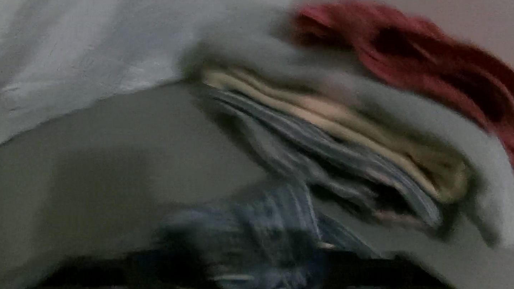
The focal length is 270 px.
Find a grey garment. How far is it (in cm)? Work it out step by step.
Position in the image: (295, 148)
Endpoints: (311, 185), (334, 138)
Size in the image = sqrt((334 - 311)^2 + (185 - 138)^2) = 52 px
True size: about 3.8 cm
Distance from the camera = focal length * true size / size in the image = 270 * 3.8 / 52 = 19.7 cm
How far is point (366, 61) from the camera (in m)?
0.160
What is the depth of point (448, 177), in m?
0.141
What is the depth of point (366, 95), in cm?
16.9
